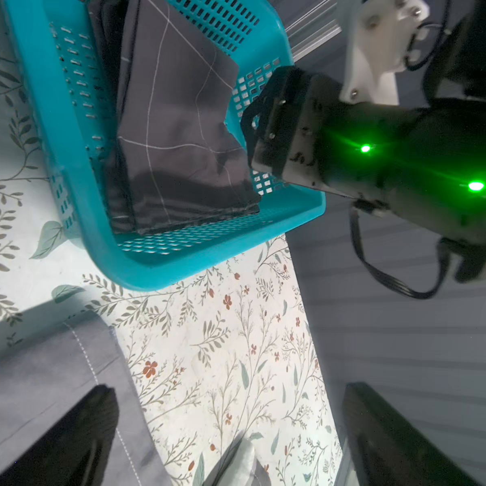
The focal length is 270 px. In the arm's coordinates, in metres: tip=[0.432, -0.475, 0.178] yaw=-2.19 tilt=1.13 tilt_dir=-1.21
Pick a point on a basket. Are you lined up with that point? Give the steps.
Basket: at (91, 176)
Where the gripper would land, going straight down: (69, 378)
Gap right in the picture ≈ -0.040 m, ignoring height (the point only appears right of the landing spot because of the viewpoint)
Gap up in the picture ≈ 0.084 m
Picture right, in the arm's axes = (cos(yaw), sin(yaw)) = (cos(-2.19), sin(-2.19)) = (-0.580, -0.814)
Picture up, in the arm's axes = (-sin(yaw), cos(yaw)) = (0.814, -0.580)
Move = gap right · picture right + gap up · picture up = -0.040 · (-0.580, -0.814) + 0.084 · (0.814, -0.580) = (0.092, -0.016) m
Target = tip + move = (0.432, -0.475) + (0.092, -0.016) = (0.524, -0.491) m
Distance to move = √(0.092² + (-0.016)²) = 0.093 m
Lined up (within 0.02 m)? 0.093 ≥ 0.02, so no
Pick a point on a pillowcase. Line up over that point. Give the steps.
Pillowcase: at (175, 138)
Where the gripper would land, going straight down: (69, 378)
Gap right in the picture ≈ 0.055 m
Gap up in the picture ≈ 0.205 m
Picture right, in the arm's axes = (cos(yaw), sin(yaw)) = (cos(-2.19), sin(-2.19)) = (-0.580, -0.814)
Picture up, in the arm's axes = (-sin(yaw), cos(yaw)) = (0.814, -0.580)
Move = gap right · picture right + gap up · picture up = 0.055 · (-0.580, -0.814) + 0.205 · (0.814, -0.580) = (0.135, -0.164) m
Target = tip + move = (0.432, -0.475) + (0.135, -0.164) = (0.567, -0.639) m
Distance to move = √(0.135² + (-0.164)²) = 0.212 m
Lined up before the move (within 0.02 m)? 0.212 ≥ 0.02, so no
